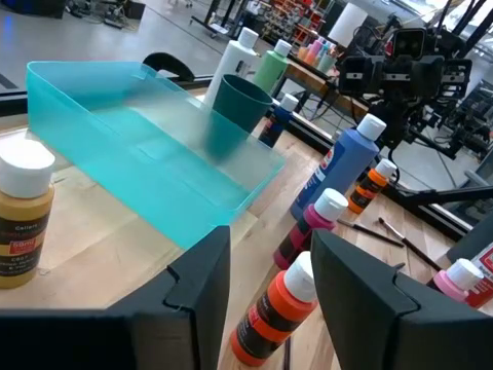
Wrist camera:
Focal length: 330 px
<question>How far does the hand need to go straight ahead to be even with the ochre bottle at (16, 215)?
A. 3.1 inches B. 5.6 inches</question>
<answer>A</answer>
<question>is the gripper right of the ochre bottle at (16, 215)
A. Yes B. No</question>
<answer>A</answer>
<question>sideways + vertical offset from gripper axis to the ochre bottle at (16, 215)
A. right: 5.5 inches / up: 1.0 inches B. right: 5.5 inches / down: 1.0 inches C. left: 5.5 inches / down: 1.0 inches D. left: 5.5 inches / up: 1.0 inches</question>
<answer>C</answer>
